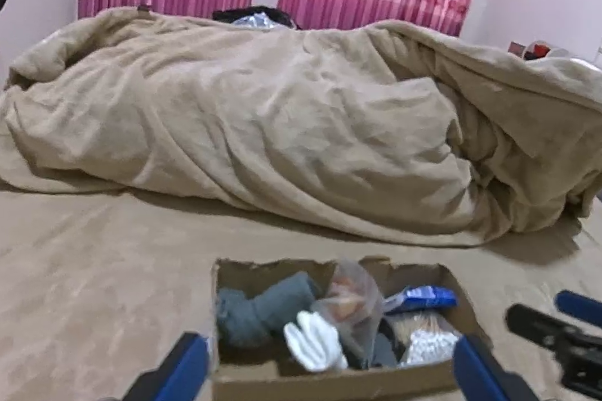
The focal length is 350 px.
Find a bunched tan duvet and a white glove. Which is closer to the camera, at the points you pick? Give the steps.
Bunched tan duvet: pixel (308, 126), depth ≈ 43.2 cm
White glove: pixel (317, 348), depth ≈ 25.2 cm
Depths: 25.2 < 43.2
Answer: white glove
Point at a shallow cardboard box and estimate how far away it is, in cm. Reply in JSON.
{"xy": [331, 387], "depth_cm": 25.7}
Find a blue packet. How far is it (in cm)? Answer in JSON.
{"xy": [421, 298], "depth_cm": 33.5}
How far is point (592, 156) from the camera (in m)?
0.41
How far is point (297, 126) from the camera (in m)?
0.43
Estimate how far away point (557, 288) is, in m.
0.52
